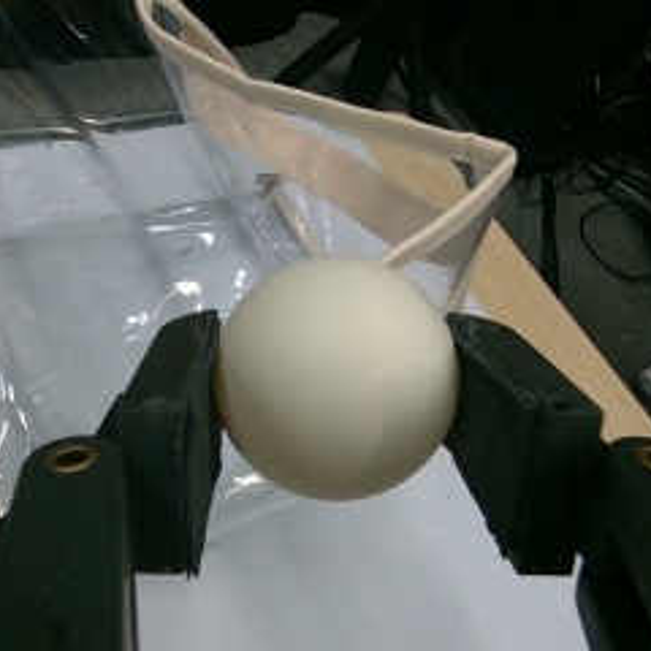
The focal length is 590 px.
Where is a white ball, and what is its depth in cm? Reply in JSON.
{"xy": [337, 372], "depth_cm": 8.2}
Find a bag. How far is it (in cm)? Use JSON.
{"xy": [28, 210], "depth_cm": 36.9}
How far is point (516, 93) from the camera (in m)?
1.441
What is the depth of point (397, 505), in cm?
33.4
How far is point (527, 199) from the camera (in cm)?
153.3
